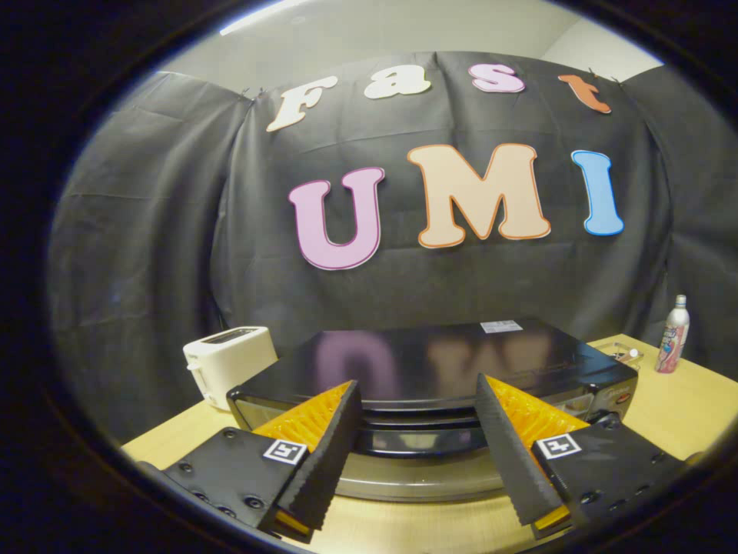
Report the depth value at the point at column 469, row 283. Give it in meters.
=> Approximately 0.602 meters
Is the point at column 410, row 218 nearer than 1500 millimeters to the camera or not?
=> Yes
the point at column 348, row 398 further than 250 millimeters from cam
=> No
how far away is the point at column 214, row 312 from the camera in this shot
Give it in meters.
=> Approximately 0.779 meters
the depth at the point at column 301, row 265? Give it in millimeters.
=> Approximately 747 millimeters
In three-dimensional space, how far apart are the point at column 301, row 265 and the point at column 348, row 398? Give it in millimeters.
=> Approximately 663 millimeters
